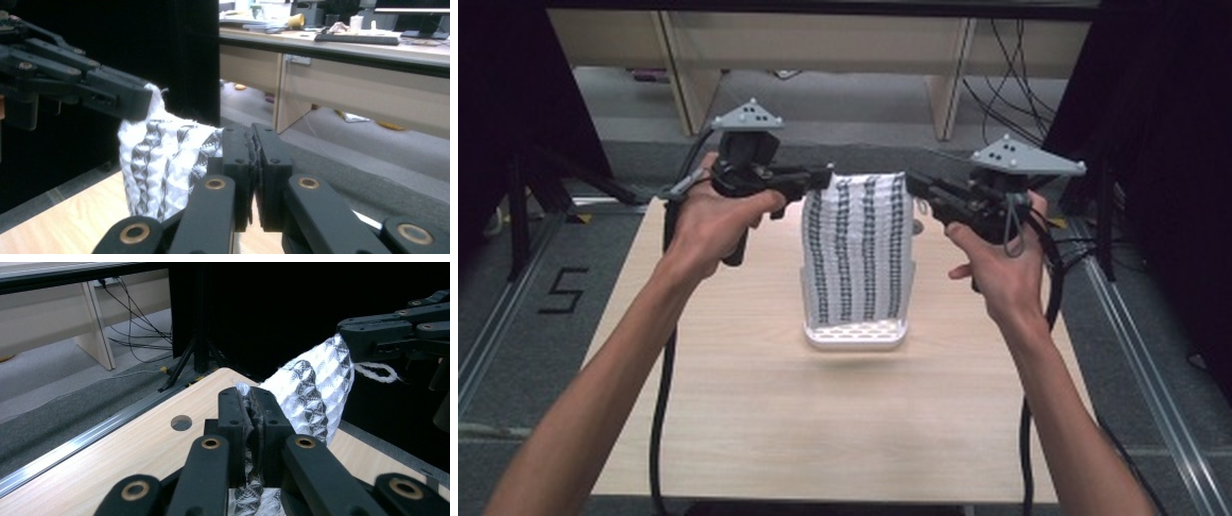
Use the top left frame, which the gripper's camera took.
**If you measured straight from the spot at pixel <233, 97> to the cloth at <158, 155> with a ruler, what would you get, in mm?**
In the real scene, the spot at pixel <233, 97> and the cloth at <158, 155> are separated by 2317 mm, point to point.

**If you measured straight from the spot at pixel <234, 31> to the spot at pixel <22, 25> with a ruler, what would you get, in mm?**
In the real scene, the spot at pixel <234, 31> and the spot at pixel <22, 25> are separated by 1621 mm, point to point.

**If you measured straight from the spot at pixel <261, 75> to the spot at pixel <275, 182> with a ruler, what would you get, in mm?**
In the real scene, the spot at pixel <261, 75> and the spot at pixel <275, 182> are separated by 1728 mm, point to point.

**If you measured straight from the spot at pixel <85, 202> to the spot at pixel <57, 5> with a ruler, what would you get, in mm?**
In the real scene, the spot at pixel <85, 202> and the spot at pixel <57, 5> are separated by 901 mm, point to point.

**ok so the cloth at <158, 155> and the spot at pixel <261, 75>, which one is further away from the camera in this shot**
Seen from the camera, of the cloth at <158, 155> and the spot at pixel <261, 75> the further one is the spot at pixel <261, 75>.

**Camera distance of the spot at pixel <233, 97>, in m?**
The spot at pixel <233, 97> sits 2.438 m from the camera.

